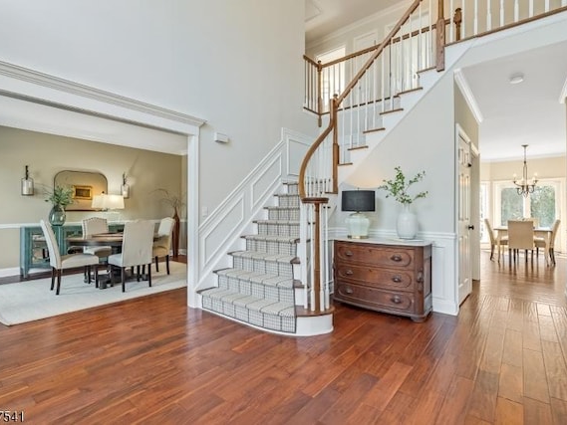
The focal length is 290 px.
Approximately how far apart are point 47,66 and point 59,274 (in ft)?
9.04

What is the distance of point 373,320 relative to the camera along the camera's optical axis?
3.15 meters

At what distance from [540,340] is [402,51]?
3783mm

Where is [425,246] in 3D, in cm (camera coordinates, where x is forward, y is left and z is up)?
(319, -158, -38)

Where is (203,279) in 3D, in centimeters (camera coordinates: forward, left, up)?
(371, 100, -84)

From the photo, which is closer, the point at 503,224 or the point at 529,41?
the point at 529,41

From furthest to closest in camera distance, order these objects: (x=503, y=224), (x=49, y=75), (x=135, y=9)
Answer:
(x=503, y=224), (x=135, y=9), (x=49, y=75)

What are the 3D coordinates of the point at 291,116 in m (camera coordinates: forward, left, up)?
(5.04, -0.14, 1.65)

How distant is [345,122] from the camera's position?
5117mm

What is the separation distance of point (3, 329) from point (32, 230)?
9.88 ft

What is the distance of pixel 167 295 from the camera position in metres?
4.19

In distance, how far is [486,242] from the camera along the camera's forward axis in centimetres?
970

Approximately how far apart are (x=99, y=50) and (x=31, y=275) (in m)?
4.50

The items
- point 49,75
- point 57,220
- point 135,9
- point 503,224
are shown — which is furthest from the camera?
point 503,224

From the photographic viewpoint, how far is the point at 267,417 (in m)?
1.69

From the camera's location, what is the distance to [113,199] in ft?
21.3

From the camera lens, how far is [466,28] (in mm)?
5250

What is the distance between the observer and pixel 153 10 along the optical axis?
130 inches

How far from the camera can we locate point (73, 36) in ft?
9.12

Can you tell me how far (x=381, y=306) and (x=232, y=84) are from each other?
11.5 ft

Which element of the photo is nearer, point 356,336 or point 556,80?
point 356,336

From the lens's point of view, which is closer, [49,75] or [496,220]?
[49,75]

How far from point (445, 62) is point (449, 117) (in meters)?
0.69
